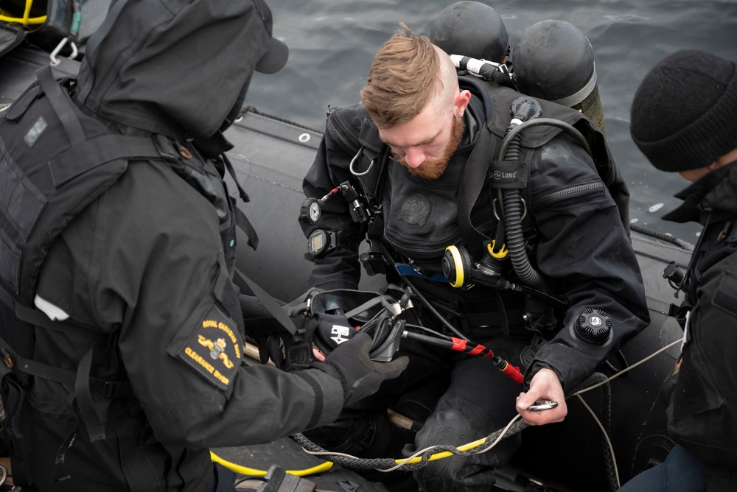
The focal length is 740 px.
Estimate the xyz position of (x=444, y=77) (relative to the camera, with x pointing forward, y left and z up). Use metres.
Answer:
(2.60, -0.27, 0.59)

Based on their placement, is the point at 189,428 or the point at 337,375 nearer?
the point at 189,428

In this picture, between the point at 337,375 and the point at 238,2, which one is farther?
the point at 337,375

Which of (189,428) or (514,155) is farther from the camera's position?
(514,155)

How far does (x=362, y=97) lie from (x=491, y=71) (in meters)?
0.62

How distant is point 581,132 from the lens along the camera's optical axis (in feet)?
8.91

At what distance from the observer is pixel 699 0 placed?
6422mm

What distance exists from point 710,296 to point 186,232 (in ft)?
4.26

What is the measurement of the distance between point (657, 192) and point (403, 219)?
3.12m

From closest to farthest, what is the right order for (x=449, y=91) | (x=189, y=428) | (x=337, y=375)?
(x=189, y=428), (x=337, y=375), (x=449, y=91)

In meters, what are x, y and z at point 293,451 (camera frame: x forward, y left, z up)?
(3.13, 0.32, -0.87)

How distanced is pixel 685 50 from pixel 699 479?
3.91 ft

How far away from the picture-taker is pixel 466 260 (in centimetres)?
262

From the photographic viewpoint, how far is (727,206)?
1.88 metres

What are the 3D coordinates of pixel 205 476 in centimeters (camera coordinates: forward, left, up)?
(230, 51, -71)

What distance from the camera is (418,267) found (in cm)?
289

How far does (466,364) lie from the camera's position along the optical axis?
2959mm

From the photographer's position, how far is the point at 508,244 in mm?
2557

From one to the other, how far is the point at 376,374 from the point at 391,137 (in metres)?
0.84

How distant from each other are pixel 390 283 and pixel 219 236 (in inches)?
56.1

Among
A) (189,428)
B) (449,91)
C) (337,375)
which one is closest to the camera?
(189,428)

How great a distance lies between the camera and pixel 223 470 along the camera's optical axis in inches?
97.7

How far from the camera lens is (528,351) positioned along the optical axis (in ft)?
9.27
